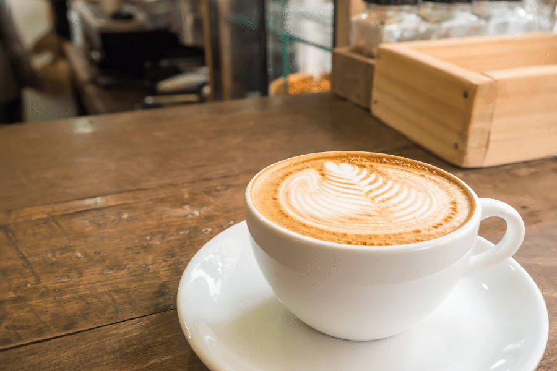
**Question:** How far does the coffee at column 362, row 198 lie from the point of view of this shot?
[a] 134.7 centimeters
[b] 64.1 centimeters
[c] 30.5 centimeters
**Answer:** c

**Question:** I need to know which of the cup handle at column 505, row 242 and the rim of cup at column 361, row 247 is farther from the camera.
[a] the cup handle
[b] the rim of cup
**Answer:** a

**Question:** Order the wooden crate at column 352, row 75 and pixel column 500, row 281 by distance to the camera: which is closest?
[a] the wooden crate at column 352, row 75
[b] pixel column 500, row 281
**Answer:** b

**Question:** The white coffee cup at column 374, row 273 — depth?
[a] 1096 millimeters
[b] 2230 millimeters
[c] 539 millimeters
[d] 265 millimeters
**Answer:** d

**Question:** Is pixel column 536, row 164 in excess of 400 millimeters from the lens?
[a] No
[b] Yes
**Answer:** b

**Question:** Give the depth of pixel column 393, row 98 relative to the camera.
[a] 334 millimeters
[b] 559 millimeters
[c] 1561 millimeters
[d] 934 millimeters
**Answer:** b

